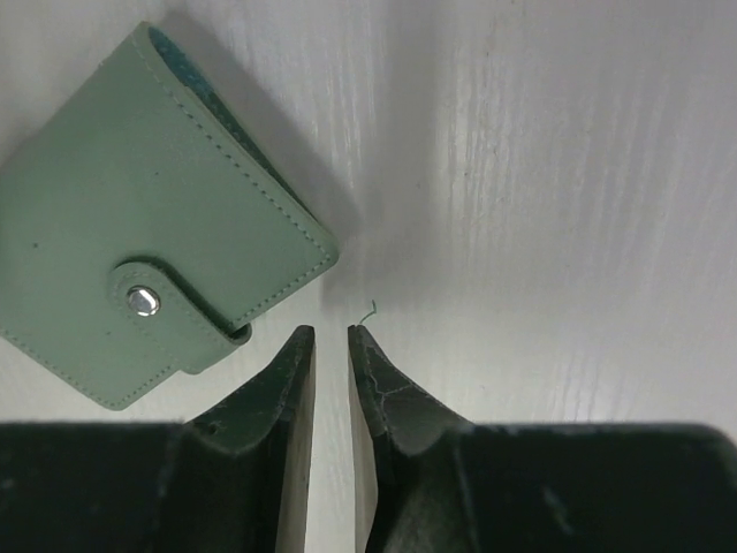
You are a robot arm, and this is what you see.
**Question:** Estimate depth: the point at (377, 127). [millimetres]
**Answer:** 134 mm

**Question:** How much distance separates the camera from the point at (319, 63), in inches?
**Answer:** 4.9 in

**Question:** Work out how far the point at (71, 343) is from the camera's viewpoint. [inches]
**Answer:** 6.1 in

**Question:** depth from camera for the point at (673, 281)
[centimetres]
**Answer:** 15.7 cm

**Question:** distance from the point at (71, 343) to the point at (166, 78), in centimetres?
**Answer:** 9.3 cm

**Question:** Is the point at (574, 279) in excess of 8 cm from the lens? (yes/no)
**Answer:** yes

